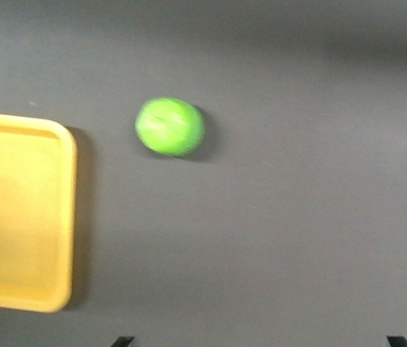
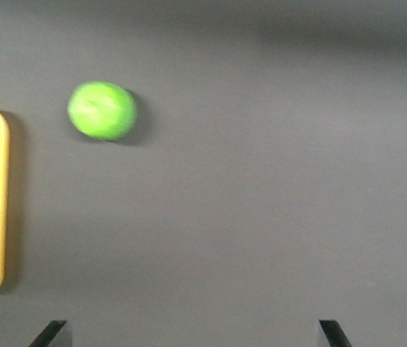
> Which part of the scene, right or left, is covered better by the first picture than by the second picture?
left
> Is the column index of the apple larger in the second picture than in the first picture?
no
